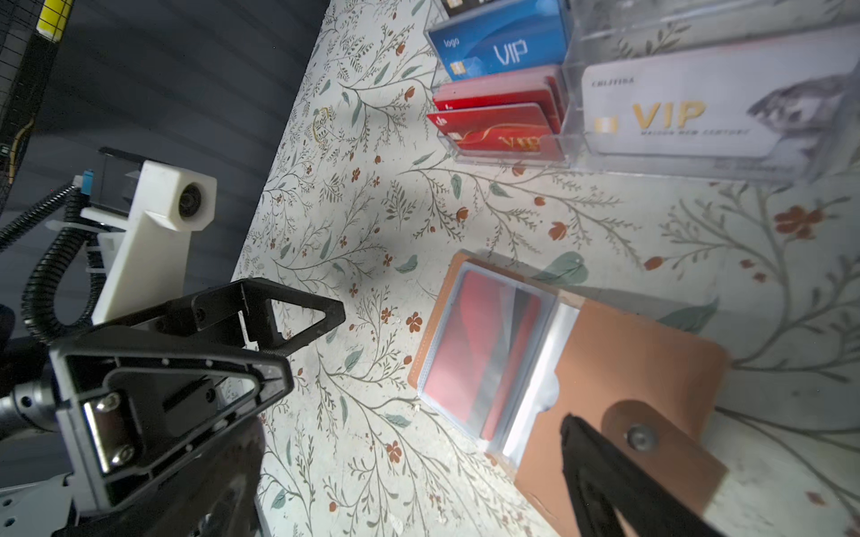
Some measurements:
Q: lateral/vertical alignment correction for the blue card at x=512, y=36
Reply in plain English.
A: Correction is 5.9cm right and 11.8cm up.
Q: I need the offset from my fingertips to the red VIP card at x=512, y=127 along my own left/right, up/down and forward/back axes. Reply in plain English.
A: Should be 6.3cm right, 7.3cm up and 14.1cm forward.
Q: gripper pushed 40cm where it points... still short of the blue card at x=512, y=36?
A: No.
